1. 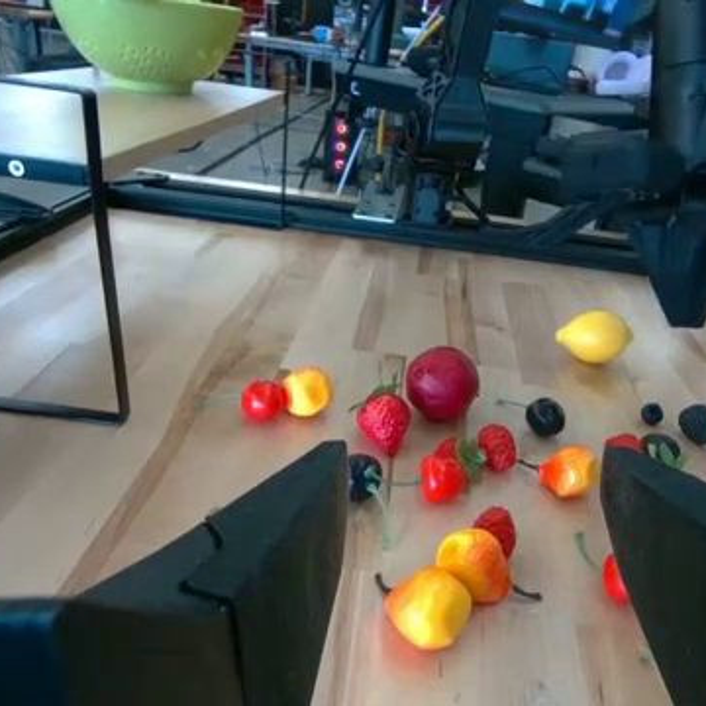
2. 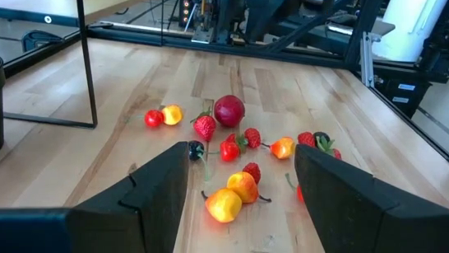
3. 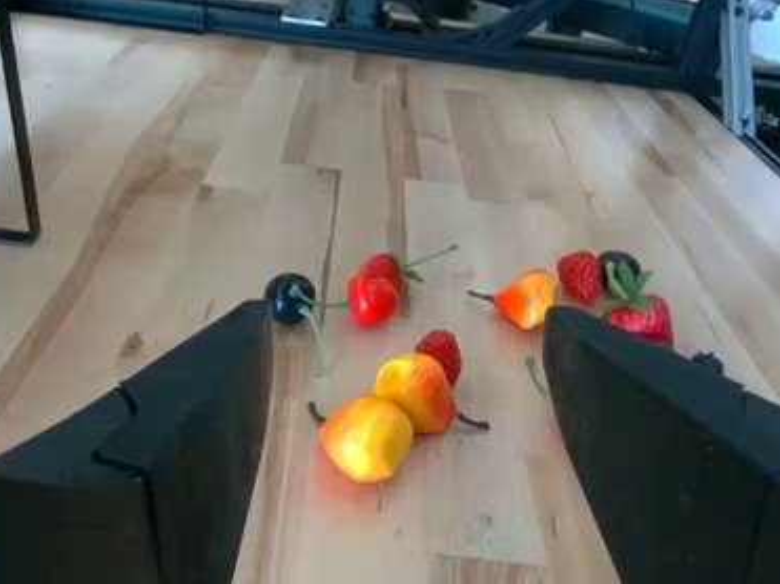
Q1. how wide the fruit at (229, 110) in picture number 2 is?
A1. The fruit at (229, 110) in picture number 2: about 4.7 cm.

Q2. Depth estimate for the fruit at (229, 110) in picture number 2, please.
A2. The depth is 40.1 cm.

